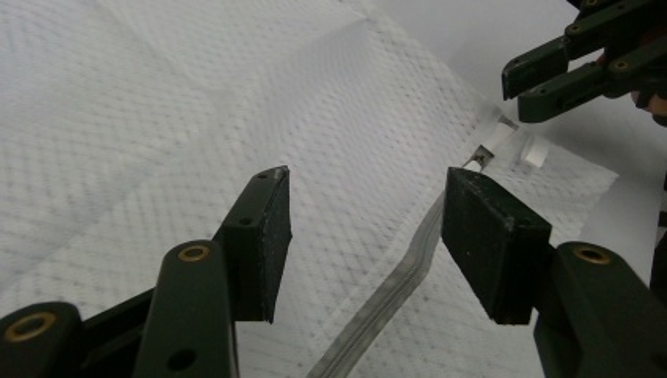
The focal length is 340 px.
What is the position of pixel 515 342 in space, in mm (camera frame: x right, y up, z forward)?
(93, -78, 173)

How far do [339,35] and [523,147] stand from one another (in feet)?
0.489

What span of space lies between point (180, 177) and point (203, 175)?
0.010 m

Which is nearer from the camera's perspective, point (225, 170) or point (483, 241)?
point (483, 241)

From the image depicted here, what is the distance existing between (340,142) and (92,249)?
127 millimetres

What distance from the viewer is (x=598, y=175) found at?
0.778 feet

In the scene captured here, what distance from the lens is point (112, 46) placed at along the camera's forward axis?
0.578ft

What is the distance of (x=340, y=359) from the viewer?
146mm

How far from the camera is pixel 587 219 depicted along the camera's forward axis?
22.9cm

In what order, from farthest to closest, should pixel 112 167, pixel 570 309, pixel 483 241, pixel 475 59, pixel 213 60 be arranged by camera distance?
pixel 475 59, pixel 213 60, pixel 112 167, pixel 483 241, pixel 570 309

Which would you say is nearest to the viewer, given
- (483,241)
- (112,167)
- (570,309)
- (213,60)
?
(570,309)

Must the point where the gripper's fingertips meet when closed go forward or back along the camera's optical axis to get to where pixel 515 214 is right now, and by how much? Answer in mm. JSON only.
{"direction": "back", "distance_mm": 36}

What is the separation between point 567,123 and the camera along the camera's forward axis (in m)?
0.267

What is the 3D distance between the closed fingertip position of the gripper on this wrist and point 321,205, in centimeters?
6.3

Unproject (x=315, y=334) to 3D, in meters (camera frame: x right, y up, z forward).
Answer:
(-0.008, -0.062, 0.146)

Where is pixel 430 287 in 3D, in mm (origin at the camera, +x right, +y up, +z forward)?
(48, -49, 171)

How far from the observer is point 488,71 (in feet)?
0.865

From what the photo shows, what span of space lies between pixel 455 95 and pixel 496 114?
0.034 m

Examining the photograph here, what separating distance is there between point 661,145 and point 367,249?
30.0 centimetres

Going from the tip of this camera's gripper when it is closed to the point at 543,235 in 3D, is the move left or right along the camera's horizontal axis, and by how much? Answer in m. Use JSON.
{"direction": "right", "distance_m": 0.035}

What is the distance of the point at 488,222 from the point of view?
8.1 centimetres

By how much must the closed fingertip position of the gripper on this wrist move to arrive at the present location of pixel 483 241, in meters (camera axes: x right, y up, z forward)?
(0.027, -0.011, -0.029)

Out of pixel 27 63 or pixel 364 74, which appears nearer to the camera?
pixel 27 63

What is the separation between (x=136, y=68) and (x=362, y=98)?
0.417ft

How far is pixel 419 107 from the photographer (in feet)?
0.737

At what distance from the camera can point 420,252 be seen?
17.8cm

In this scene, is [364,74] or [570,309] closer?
[570,309]
